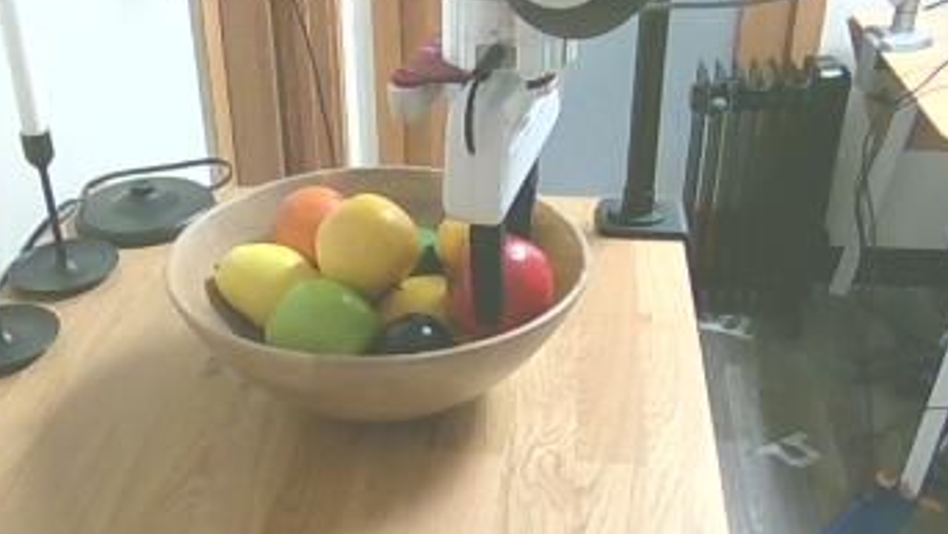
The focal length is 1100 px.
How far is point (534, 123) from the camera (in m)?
0.720
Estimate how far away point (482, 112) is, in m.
0.634
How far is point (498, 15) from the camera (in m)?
0.651
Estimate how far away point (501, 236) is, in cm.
70.0
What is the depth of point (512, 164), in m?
0.668
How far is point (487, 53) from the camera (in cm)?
65.3
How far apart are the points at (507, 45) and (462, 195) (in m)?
0.095
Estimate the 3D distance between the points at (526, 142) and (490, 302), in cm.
11.1
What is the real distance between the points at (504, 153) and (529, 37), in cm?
7.5
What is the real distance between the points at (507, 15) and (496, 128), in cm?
7.3
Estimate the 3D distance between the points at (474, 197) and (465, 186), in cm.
0.8
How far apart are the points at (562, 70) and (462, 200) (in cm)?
18.7
